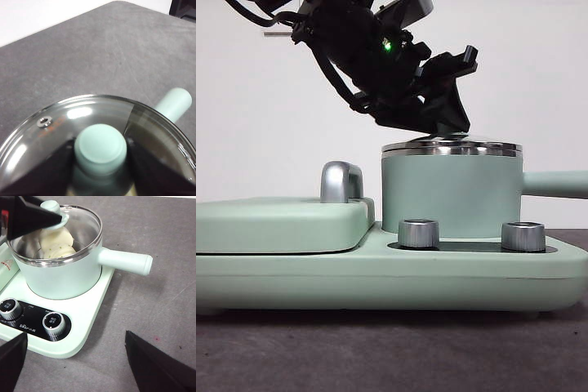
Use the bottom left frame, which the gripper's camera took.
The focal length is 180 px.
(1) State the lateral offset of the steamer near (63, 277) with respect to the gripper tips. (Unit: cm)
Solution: 1.9cm left.
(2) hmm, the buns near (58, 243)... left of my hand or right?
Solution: Left.
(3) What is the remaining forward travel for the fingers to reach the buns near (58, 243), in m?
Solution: ~0.239m.
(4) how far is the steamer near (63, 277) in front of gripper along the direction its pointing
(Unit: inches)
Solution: ~6.7in.
